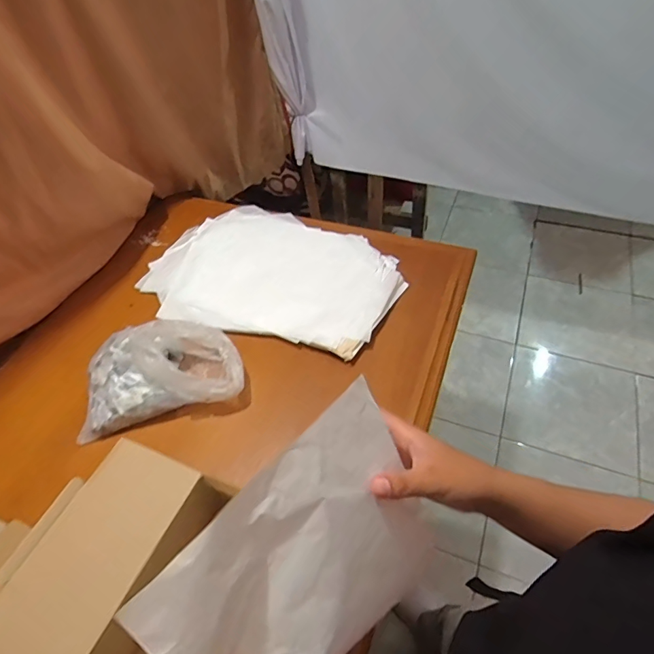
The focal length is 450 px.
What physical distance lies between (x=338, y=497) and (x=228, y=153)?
113.9 cm

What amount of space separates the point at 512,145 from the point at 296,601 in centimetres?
115.9

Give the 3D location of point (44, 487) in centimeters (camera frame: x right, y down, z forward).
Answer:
(-42.7, 24.3, 67.4)

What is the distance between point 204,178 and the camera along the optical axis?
1.179 metres

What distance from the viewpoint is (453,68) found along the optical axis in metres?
1.091

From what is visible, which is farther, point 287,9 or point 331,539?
point 287,9

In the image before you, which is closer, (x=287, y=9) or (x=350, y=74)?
(x=287, y=9)

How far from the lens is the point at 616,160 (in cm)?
104.8

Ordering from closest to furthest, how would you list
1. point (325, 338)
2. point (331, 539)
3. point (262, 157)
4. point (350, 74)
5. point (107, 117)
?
1. point (331, 539)
2. point (325, 338)
3. point (107, 117)
4. point (350, 74)
5. point (262, 157)

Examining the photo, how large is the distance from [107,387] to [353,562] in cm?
54.9

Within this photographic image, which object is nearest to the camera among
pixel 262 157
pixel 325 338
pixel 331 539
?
pixel 331 539

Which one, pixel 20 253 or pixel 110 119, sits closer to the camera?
pixel 20 253

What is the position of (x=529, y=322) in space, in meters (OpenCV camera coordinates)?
(0.799, -0.017, 1.753)

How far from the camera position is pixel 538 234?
2.325 meters

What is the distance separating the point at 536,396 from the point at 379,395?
106.3 centimetres

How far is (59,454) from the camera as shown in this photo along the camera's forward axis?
71.0cm

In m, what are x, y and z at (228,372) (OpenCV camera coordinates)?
(-0.162, 0.076, 0.736)

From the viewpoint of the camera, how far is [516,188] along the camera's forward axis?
48.53 inches

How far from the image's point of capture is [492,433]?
1.484 metres

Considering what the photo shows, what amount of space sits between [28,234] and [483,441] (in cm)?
137.1

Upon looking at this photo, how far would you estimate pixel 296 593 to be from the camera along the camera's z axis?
29.4 cm

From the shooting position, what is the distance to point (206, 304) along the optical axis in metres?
0.860

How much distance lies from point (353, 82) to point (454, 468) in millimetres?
1148
